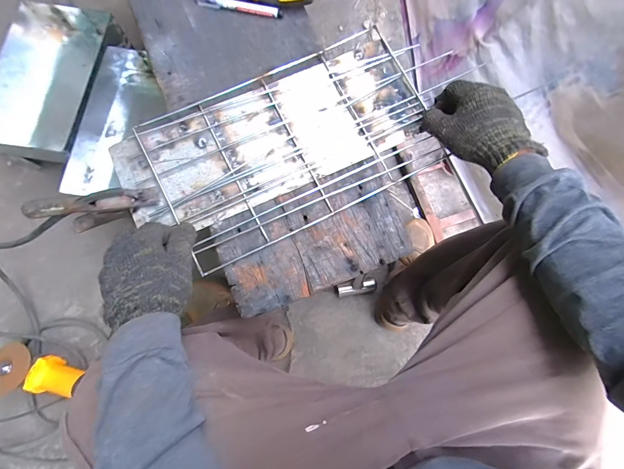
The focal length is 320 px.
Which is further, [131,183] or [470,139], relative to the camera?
[131,183]

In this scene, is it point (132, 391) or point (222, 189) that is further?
point (222, 189)

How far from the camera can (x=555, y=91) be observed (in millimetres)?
598

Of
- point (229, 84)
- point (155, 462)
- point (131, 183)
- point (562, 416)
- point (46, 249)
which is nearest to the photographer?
point (155, 462)

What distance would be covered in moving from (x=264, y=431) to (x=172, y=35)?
1.770 feet

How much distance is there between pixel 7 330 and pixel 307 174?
820mm

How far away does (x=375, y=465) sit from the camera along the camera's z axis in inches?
12.28

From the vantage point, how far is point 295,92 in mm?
459

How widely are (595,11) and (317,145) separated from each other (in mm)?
531

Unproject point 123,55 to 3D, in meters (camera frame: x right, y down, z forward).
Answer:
(-0.464, -0.441, 0.781)

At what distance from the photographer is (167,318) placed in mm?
299

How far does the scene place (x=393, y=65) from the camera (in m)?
0.469

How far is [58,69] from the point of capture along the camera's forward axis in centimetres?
81.1

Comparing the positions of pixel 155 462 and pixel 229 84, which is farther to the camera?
pixel 229 84

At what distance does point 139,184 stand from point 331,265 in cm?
27.7

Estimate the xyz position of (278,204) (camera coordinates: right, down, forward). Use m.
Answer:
(-0.046, -0.040, 0.430)

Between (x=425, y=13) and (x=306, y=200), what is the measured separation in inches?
26.86

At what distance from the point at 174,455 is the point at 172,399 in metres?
0.042

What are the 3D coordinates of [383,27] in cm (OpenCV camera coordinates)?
(21.5, -62.4, 95.7)

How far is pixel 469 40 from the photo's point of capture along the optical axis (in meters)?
0.678

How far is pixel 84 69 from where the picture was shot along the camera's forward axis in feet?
2.631

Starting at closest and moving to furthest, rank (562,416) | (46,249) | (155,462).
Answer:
(155,462) → (562,416) → (46,249)

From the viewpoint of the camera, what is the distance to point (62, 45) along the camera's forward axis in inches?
32.18
